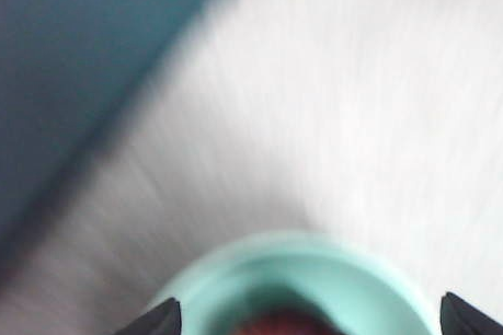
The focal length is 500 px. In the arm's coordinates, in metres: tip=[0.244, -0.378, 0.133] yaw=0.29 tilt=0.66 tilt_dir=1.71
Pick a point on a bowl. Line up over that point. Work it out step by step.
Bowl: at (392, 304)
Going straight down, the gripper lands at: (296, 319)
Offset right in the picture ≈ 0.041 m
Offset up in the picture ≈ 0.007 m
Picture right, in the arm's axes = (cos(yaw), sin(yaw)) = (cos(0.29), sin(0.29)) = (0.958, 0.286)
Picture up, in the arm's axes = (-sin(yaw), cos(yaw)) = (-0.286, 0.958)
Move = offset right × picture right + offset up × picture up = 0.041 × (0.958, 0.286) + 0.007 × (-0.286, 0.958) = (0.037, 0.018) m
Goal = tip + move = (0.244, -0.378) + (0.037, 0.018) = (0.281, -0.360) m
Length of the move = √(0.037² + 0.018²) = 0.041 m
Already lined up (within 0.02 m)? 0.041 ≥ 0.02, so no
